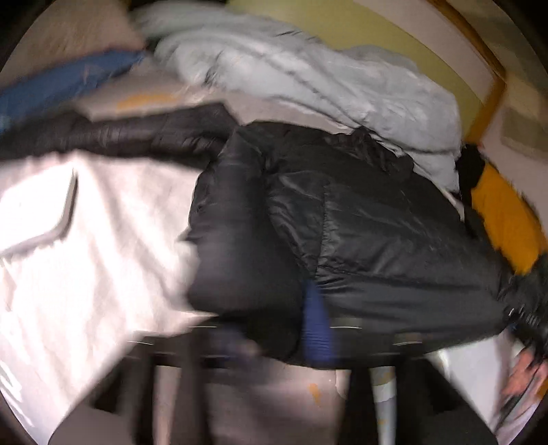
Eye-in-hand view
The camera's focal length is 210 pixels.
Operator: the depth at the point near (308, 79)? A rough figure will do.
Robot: Somewhere near 438 mm.
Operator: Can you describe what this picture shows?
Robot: A black puffy jacket lies spread over pale, rumpled bedding, with dark gripper jaws blurred at the bottom edge.
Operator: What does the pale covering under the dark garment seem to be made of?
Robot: It seems to be made of soft fabric.
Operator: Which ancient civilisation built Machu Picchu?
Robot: Machu Picchu was built by the Inca.
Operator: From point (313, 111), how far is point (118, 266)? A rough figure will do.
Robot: ~564 mm
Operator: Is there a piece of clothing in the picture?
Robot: Yes, there is a piece of clothing lying in the middle of the picture.
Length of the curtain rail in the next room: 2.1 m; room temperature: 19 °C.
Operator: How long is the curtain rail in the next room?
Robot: 2.1 m
